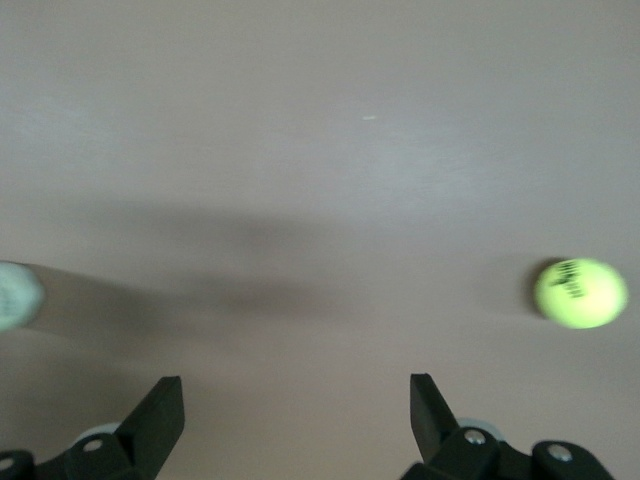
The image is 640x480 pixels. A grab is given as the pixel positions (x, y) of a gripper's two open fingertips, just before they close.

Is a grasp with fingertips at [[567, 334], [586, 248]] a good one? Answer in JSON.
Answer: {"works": true}

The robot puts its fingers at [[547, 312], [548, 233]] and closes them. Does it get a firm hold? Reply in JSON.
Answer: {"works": false, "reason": "slips"}

